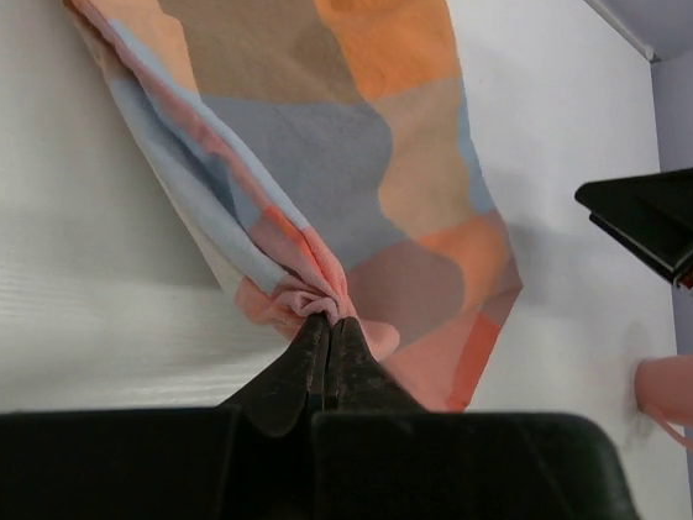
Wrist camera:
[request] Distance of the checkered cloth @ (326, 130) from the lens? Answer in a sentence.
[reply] The depth is 27.3 cm.
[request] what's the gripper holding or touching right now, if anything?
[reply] It's pinching a multicolored patterned cloth between its fingertips.
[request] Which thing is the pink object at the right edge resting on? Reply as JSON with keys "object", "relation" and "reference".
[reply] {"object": "pink object", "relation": "on", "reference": "white surface"}
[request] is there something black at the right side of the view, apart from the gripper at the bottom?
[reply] Yes, there is.
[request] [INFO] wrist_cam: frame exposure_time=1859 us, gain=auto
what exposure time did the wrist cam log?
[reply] 1859 us
